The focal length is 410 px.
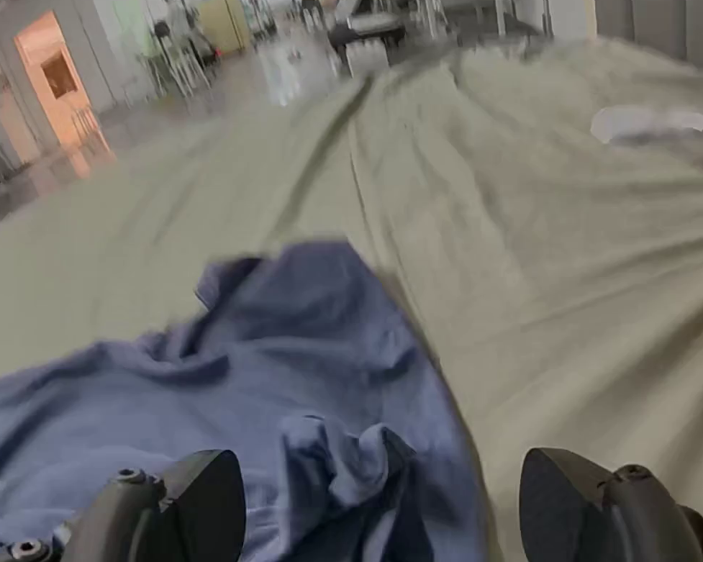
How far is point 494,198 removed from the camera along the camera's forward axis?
1.118 ft

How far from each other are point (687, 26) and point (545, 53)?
28.7 centimetres

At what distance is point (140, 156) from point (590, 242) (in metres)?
0.906

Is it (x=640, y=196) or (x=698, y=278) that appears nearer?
(x=698, y=278)

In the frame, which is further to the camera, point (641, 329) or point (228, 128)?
point (228, 128)

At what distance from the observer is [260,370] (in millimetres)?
239

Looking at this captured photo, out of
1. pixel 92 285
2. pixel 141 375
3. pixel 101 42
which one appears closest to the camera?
pixel 141 375

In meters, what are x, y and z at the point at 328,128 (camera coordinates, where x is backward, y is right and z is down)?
(-0.585, -0.037, -0.228)

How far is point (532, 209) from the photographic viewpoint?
1.039 ft

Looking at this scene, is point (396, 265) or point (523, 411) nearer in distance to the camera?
point (523, 411)

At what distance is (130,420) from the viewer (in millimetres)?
251

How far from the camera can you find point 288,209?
0.426 metres

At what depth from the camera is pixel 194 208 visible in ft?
1.652

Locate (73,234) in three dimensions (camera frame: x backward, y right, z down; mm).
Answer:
(-598, -478, -78)

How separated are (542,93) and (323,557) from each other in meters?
0.588

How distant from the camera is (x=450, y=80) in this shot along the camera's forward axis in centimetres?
63.2

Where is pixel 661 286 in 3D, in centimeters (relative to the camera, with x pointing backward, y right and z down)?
(-22.0, 20.6, 0.4)

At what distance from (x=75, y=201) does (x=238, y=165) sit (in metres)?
0.480

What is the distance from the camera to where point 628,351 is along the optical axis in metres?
0.197

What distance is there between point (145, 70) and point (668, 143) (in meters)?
7.233

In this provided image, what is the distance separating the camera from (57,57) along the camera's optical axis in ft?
16.759

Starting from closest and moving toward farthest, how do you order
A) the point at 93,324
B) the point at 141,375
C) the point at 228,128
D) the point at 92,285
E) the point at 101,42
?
the point at 141,375 < the point at 93,324 < the point at 92,285 < the point at 228,128 < the point at 101,42

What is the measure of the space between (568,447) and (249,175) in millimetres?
489
